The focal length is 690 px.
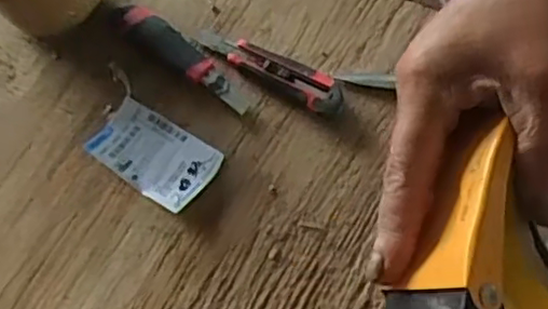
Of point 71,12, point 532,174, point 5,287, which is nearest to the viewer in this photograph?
point 532,174

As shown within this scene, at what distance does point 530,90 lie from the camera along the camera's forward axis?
0.245 metres

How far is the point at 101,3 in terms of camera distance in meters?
0.732

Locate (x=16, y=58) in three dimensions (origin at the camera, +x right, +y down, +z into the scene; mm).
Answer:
(-270, -101, 740)

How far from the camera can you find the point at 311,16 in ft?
2.385

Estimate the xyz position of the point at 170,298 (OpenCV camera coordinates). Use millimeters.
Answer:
(-94, 132, 636)

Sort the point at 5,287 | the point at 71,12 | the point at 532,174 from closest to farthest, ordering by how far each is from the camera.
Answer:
the point at 532,174 → the point at 5,287 → the point at 71,12

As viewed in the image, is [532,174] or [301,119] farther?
[301,119]

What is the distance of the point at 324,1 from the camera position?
736mm

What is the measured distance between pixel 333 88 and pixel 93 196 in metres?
0.258

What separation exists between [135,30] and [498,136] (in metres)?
0.542

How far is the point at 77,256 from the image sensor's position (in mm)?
660

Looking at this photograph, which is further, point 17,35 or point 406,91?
point 17,35

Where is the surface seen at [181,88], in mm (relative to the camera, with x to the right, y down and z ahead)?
(-93, -67, 702)

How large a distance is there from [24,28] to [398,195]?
0.570m

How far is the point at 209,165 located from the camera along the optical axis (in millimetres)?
672

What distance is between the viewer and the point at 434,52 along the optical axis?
263mm

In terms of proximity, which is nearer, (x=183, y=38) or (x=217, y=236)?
(x=217, y=236)

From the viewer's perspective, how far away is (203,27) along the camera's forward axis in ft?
2.411

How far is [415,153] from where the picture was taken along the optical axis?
0.264 meters

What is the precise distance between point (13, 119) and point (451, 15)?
1.885 feet

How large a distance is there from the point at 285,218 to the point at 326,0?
0.245 metres
